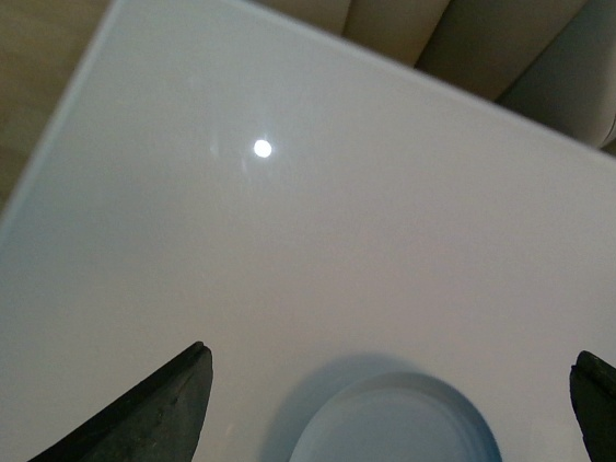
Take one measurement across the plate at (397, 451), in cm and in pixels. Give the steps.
Physical size ≈ 17.9 cm
Edges: (294, 448), (497, 448)
Size in pixels = 497 - 294 = 203 px
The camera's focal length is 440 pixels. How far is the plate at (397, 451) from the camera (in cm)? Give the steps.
Distance from the camera = focal length × physical size / size in pixels = 440 × 17.9 / 203 = 38.8 cm
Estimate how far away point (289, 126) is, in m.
0.436
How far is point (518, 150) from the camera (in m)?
0.525
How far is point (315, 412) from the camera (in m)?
0.362
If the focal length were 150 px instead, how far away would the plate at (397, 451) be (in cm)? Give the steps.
Distance from the camera = focal length × physical size / size in pixels = 150 × 17.9 / 203 = 13.2 cm
